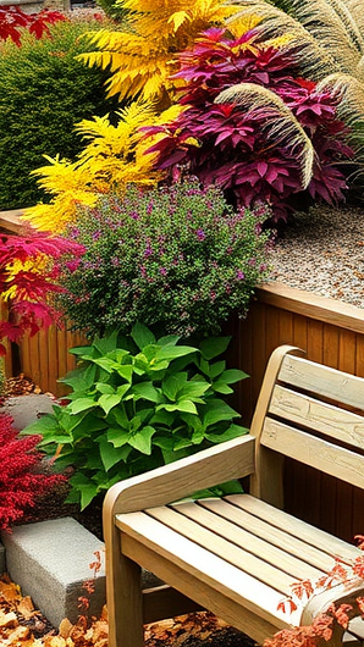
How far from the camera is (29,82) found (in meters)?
6.55

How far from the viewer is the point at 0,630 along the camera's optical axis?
12.1ft

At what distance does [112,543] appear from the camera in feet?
10.9

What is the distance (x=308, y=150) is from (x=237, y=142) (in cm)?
49

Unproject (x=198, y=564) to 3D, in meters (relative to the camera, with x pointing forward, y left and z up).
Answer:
(2.96, -0.04, -0.64)

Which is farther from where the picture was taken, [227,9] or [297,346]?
[227,9]

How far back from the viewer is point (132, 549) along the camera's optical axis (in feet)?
10.8

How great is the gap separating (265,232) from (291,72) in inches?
39.9

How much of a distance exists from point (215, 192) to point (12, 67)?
2.66m

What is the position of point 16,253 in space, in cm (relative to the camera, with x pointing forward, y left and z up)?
(396, 58, 25)

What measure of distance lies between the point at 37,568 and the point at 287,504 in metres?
0.94

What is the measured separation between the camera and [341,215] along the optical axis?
17.1 feet

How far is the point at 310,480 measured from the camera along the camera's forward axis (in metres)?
3.87

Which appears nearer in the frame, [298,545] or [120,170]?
[298,545]

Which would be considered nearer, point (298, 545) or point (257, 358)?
point (298, 545)

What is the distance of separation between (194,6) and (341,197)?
144cm

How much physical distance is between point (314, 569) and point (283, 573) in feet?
0.30

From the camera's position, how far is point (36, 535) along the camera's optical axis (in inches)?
155

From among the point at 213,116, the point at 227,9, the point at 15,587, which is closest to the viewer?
the point at 15,587

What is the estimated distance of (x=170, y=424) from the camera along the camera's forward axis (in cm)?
394

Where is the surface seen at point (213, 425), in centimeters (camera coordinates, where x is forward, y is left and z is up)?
(403, -11, -37)

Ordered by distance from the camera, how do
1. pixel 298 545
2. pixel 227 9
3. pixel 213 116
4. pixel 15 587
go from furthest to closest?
pixel 227 9 > pixel 213 116 > pixel 15 587 > pixel 298 545

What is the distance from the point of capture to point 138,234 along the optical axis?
4.18 metres
